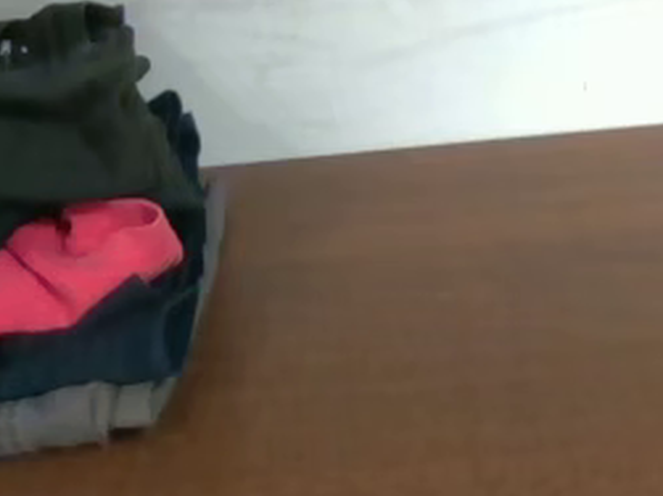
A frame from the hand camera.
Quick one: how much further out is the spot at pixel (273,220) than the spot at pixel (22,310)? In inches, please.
6.6 inches
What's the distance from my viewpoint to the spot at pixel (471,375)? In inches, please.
15.2 inches
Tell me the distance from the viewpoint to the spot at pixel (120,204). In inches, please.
15.6 inches
